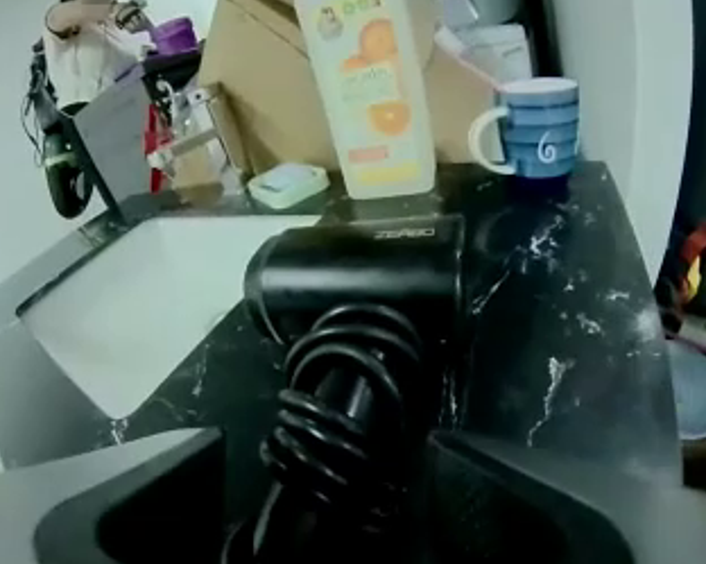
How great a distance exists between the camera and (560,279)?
8.22 inches

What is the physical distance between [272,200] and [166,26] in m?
1.059

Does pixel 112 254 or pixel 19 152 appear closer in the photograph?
pixel 112 254

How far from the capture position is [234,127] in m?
0.479

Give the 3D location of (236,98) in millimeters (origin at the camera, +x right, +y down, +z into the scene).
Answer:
(-170, -272, 448)

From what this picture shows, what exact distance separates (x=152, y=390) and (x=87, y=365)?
0.104 m

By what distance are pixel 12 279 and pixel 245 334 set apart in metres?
0.712

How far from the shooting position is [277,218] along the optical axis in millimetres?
404

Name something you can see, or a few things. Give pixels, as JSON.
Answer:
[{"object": "black hair dryer", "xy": [354, 295]}, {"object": "coiled cord", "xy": [331, 408]}]

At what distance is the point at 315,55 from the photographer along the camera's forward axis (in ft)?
0.926

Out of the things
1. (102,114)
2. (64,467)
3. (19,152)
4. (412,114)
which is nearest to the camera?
(64,467)

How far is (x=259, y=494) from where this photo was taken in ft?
0.480

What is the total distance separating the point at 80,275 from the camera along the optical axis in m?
0.449

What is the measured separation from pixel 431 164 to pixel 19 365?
49.7 centimetres

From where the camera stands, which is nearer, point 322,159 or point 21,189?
point 322,159

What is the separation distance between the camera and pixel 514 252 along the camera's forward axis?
24.2 centimetres

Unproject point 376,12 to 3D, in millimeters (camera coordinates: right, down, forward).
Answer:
(24, -229, 244)

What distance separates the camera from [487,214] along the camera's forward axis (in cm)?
29.1
